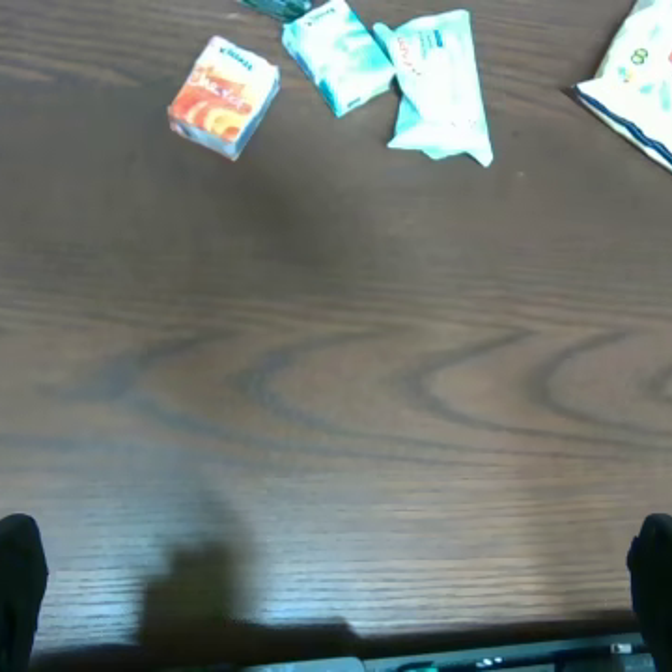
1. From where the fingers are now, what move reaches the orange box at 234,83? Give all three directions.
Left: 6.7 cm, then up: 4.6 cm, then forward: 38.5 cm
